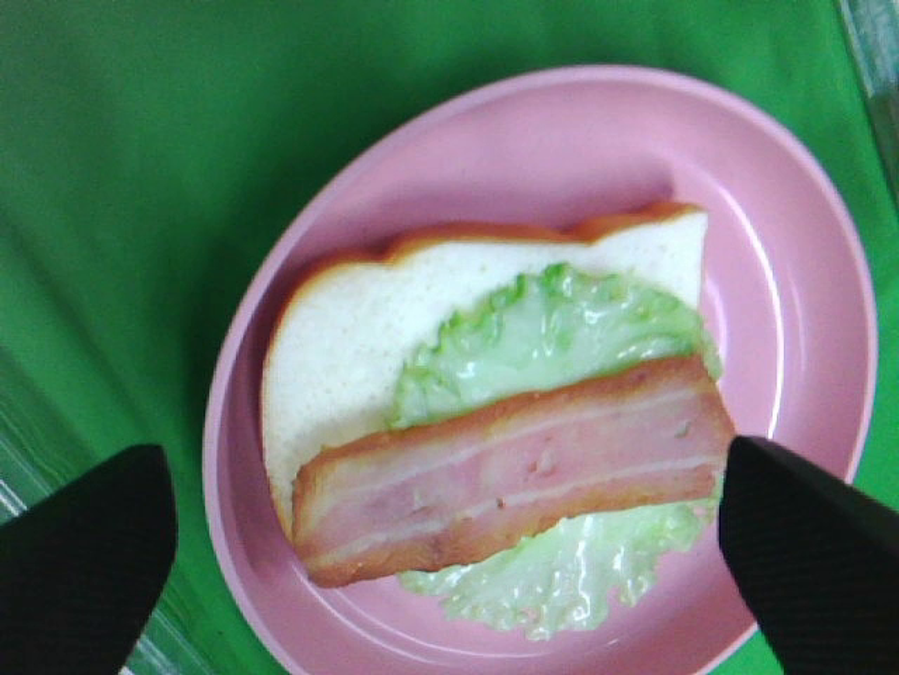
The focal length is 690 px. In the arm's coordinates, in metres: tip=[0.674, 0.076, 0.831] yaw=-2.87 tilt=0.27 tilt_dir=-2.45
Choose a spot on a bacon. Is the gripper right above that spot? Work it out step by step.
Bacon: pixel (429, 498)
Going straight down, the gripper lands at: (377, 357)
Offset right in the picture: about 0.014 m
Offset up in the picture: about -0.040 m
Picture right, in the arm's axes = (cos(yaw), sin(yaw)) = (cos(-2.87), sin(-2.87)) = (-0.963, -0.268)
Picture up, in the arm's axes = (-sin(yaw), cos(yaw)) = (0.268, -0.963)
Move = offset right * picture right + offset up * picture up = 0.014 * (-0.963, -0.268) + (-0.040) * (0.268, -0.963) = (-0.024, 0.035) m
Goal = tip + move = (0.674, 0.076) + (-0.024, 0.035) = (0.650, 0.111) m
Length of the move = sqrt((-0.024)^2 + 0.035^2) = 0.042 m
Lined up (within 0.02 m)? 0.042 >= 0.02, so no
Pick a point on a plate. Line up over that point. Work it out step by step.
Plate: pixel (559, 146)
Going straight down, the gripper lands at: (377, 357)
Offset right in the picture: about 0.055 m
Offset up in the picture: about 0.056 m
Picture right, in the arm's axes = (cos(yaw), sin(yaw)) = (cos(-2.87), sin(-2.87)) = (-0.963, -0.268)
Picture up, in the arm's axes = (-sin(yaw), cos(yaw)) = (0.268, -0.963)
Move = offset right * picture right + offset up * picture up = 0.055 * (-0.963, -0.268) + 0.056 * (0.268, -0.963) = (-0.038, -0.069) m
Goal = tip + move = (0.674, 0.076) + (-0.038, -0.069) = (0.636, 0.007) m
Length of the move = sqrt((-0.038)^2 + (-0.069)^2) = 0.079 m
Already lined up (within 0.02 m)? 0.079 >= 0.02, so no
